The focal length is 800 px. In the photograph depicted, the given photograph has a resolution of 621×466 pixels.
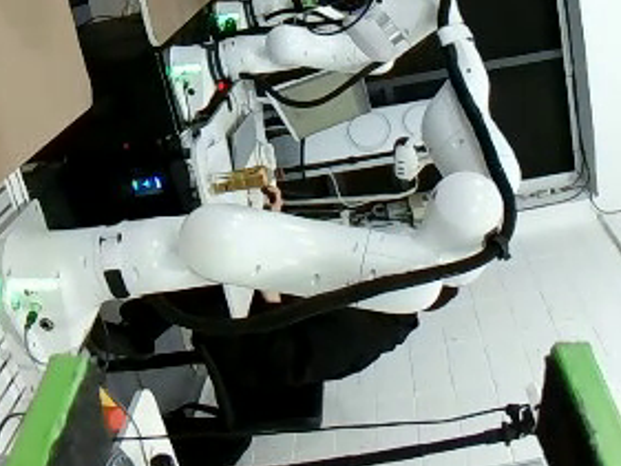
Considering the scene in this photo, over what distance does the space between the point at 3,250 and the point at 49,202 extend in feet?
5.739

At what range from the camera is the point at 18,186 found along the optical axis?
1.220 m

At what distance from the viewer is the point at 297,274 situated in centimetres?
109.5

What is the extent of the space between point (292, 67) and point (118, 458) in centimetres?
126.5

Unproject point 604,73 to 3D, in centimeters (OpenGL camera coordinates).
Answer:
(183.9, 96.8, -470.6)

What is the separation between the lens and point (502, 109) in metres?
5.092

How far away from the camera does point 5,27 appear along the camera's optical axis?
0.952 meters

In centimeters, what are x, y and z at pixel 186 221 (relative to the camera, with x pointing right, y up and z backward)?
(-16.5, 1.3, -106.5)

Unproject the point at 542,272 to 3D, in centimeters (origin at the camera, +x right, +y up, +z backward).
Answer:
(136.5, -25.1, -460.2)

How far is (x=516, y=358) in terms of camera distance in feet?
13.074

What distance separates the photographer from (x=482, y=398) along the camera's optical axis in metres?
3.764

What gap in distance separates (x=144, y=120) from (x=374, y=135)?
1.964 meters

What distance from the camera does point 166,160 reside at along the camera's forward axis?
9.867 ft

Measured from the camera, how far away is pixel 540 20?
15.870ft

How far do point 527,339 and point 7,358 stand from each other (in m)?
3.412

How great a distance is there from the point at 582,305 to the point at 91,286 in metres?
3.617

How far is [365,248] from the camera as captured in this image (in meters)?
1.135

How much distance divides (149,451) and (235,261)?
22.53 inches
